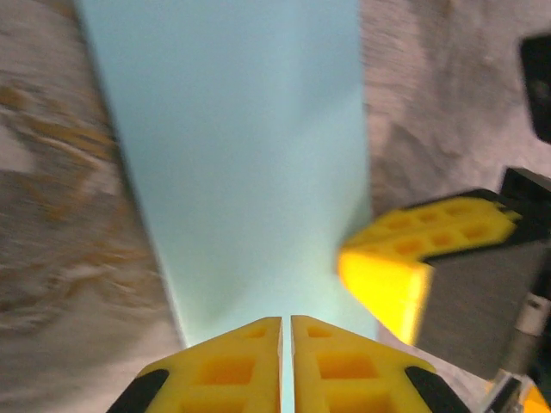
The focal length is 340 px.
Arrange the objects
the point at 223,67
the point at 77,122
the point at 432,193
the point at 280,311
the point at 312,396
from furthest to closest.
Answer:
the point at 432,193 → the point at 280,311 → the point at 223,67 → the point at 77,122 → the point at 312,396

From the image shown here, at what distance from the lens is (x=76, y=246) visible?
0.080 metres

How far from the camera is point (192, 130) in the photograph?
94 mm

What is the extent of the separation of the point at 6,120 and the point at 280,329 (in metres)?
0.074

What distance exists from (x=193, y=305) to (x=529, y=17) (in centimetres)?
29.9

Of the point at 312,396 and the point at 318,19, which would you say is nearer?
the point at 312,396

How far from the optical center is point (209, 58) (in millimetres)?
93

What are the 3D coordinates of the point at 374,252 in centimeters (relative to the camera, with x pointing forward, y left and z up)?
(12.8, -3.6, -1.7)

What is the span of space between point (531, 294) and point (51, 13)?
15.7cm

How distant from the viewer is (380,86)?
14.4 centimetres

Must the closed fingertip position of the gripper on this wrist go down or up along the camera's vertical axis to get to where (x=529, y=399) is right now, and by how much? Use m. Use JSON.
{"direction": "down", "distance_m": 0.230}

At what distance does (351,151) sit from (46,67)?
105 millimetres

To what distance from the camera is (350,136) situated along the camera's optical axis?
0.137m

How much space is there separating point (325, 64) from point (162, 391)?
11.2 centimetres

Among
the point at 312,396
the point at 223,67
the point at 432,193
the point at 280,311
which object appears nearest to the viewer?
the point at 312,396

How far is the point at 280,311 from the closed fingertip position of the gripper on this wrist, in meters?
0.036

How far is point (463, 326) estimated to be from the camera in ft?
0.383

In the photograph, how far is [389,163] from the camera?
0.520ft

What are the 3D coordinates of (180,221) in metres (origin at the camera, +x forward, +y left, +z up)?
(0.096, 0.028, -0.004)

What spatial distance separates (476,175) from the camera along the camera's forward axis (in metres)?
0.229

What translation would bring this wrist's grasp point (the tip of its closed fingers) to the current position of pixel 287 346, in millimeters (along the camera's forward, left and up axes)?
(42, -2, -21)

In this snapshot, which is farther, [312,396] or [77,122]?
[77,122]

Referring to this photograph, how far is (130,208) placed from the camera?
0.087 metres

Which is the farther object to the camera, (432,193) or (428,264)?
(432,193)

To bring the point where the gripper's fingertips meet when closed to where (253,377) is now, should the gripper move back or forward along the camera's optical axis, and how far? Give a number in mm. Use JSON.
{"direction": "back", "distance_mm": 32}

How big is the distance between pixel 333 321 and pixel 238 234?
0.231 ft

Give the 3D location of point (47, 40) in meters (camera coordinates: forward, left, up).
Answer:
(0.070, 0.049, 0.035)
